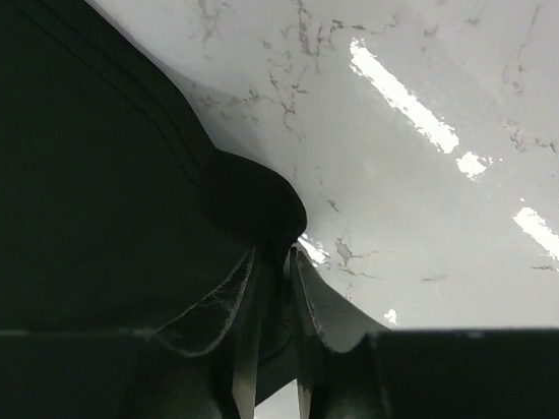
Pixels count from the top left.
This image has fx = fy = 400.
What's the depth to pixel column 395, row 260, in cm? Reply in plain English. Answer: Somewhere near 16.5 cm.
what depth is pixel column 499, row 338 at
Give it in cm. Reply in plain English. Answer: The depth is 3.4 cm.
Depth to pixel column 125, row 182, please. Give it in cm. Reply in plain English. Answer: 14.8 cm, roughly.
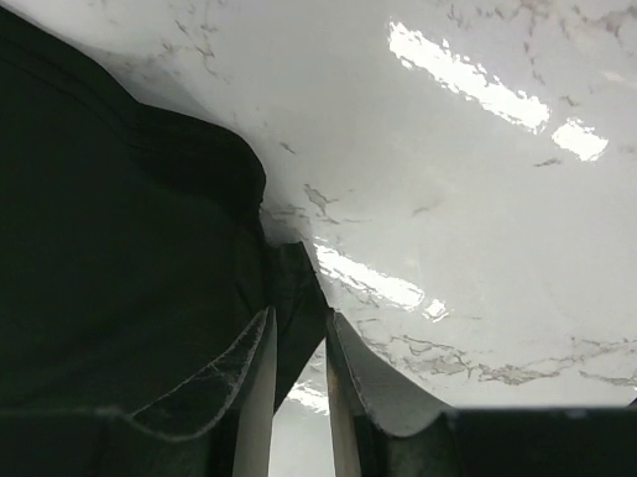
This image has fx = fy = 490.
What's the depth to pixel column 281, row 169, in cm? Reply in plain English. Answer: Somewhere near 17.8 cm.
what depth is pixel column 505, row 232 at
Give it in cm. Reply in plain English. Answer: The depth is 18.6 cm.
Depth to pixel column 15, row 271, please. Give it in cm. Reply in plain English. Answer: 19.5 cm, roughly.
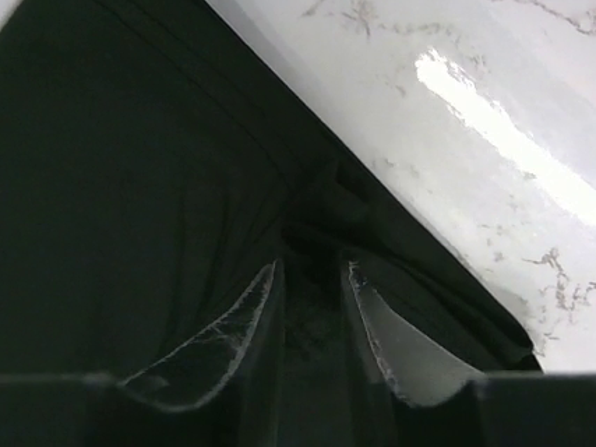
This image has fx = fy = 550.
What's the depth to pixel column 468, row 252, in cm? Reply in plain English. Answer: Somewhere near 18.1 cm.
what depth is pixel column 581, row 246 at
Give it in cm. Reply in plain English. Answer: The depth is 17.6 cm.
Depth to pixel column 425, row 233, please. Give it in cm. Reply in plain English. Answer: 17.9 cm, roughly.
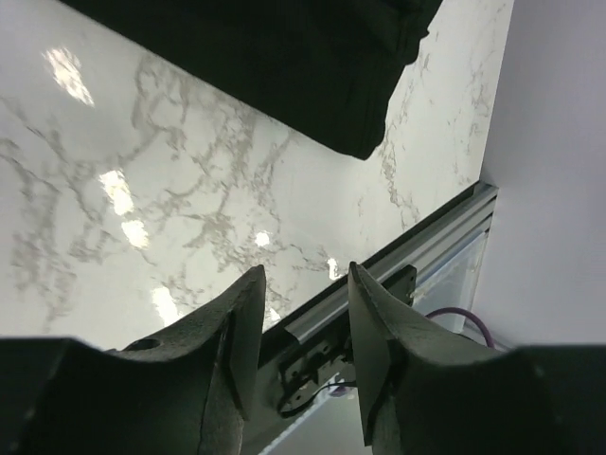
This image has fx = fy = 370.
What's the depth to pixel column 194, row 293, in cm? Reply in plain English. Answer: Somewhere near 24.3 cm.
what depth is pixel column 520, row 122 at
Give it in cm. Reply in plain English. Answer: The depth is 47.5 cm.
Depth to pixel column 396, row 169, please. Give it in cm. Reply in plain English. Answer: 34.4 cm, roughly.
